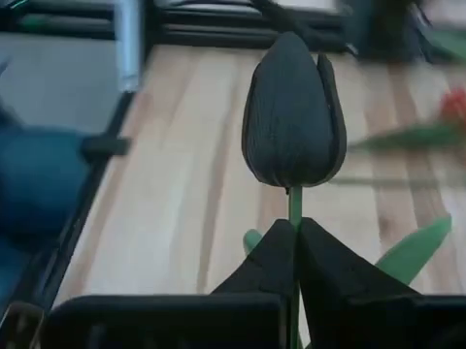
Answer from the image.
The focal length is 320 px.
The width of the dark maroon tulip is 3.1cm.
From where the picture was taken, the dark maroon tulip is about 9.7cm away.
The span of the dark maroon tulip along its longest direction is 5.3cm.
